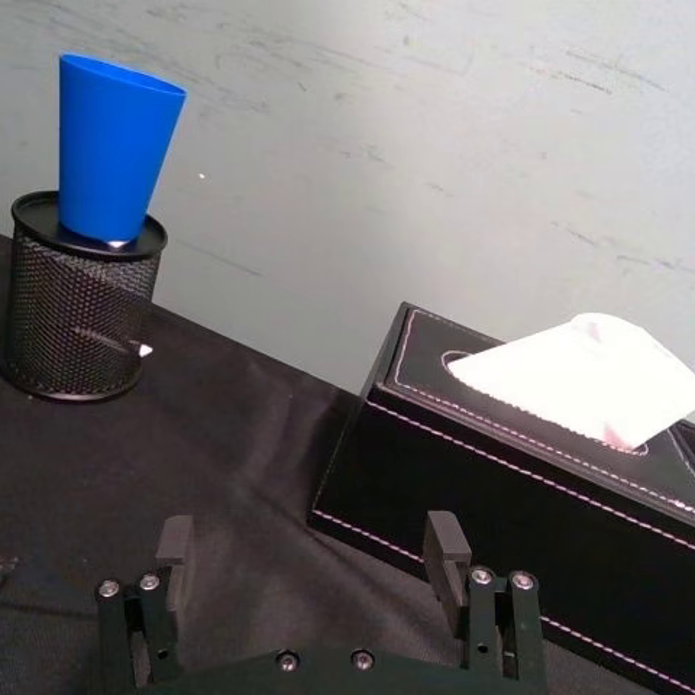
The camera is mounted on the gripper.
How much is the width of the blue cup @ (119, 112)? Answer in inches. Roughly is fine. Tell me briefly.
Approximately 2 inches.

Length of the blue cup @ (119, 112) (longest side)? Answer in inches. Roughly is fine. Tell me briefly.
around 4 inches

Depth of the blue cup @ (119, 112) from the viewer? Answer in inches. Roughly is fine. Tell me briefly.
10 inches.

